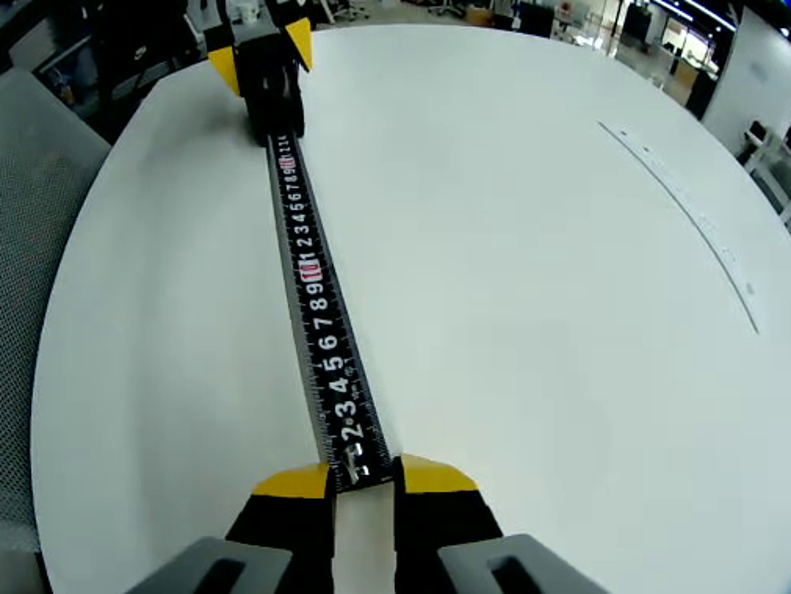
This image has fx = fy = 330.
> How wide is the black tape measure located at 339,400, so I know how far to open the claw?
2.4 centimeters.
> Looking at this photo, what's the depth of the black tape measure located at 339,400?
12.6 centimeters.
